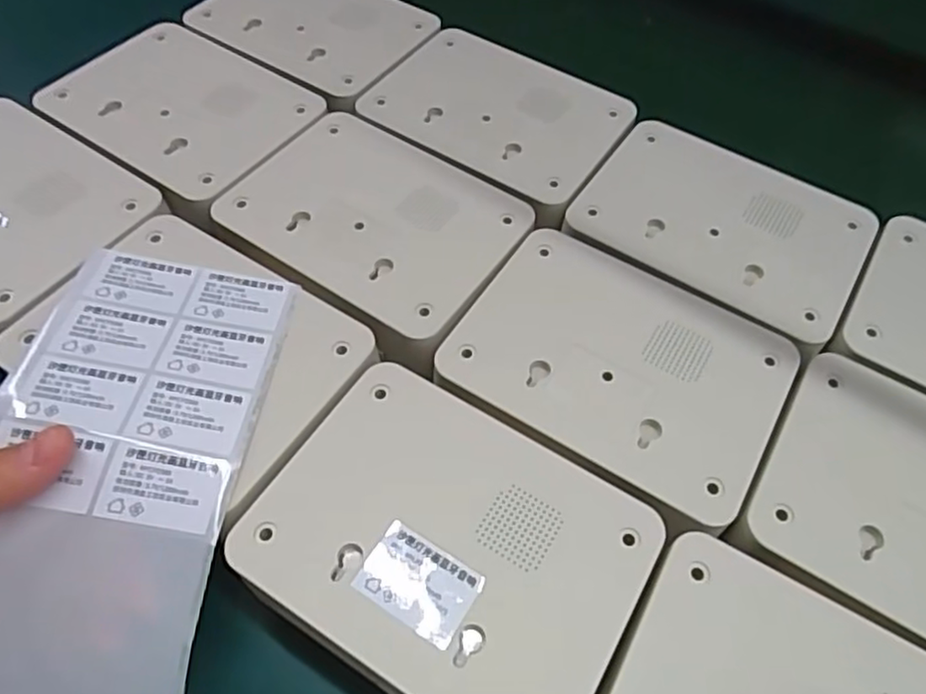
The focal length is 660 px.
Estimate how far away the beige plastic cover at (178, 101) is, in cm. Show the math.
Edges: (33, 99), (326, 107)
Actual size ~ 16.7 cm
Size in pixels = sqrt((326 - 33)**2 + (107 - 99)**2) = 293 px
Depth = focal length * actual size / size in pixels = 660 * 16.7 / 293 = 37.6 cm
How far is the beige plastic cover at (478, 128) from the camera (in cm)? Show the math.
Edges: (402, 63), (602, 160)
Actual size ~ 13.0 cm
Size in pixels = sqrt((602 - 402)**2 + (160 - 63)**2) = 222 px
Depth = focal length * actual size / size in pixels = 660 * 13.0 / 222 = 38.6 cm
